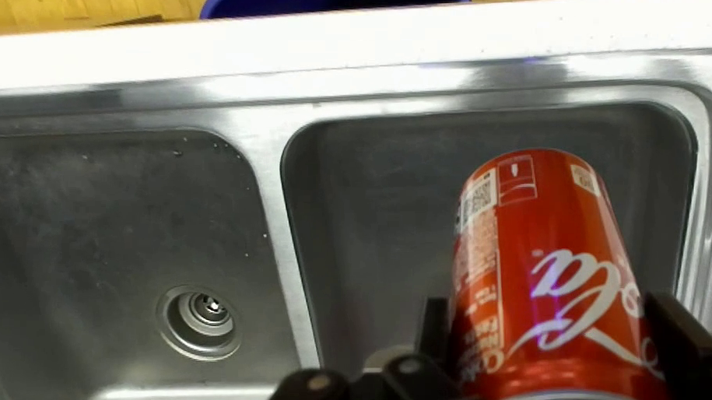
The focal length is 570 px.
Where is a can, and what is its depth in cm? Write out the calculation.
Pixel: (543, 225)
Endpoints: (453, 339), (636, 285)
Apparent size = √((636 - 453)² + (339 - 285)²) = 191 px
True size ≈ 4.7 cm
Distance from the camera = focal length · true size / apparent size = 570 · 4.7 / 191 = 14.0 cm
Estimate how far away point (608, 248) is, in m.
0.14
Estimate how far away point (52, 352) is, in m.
0.75
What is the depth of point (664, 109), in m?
0.45
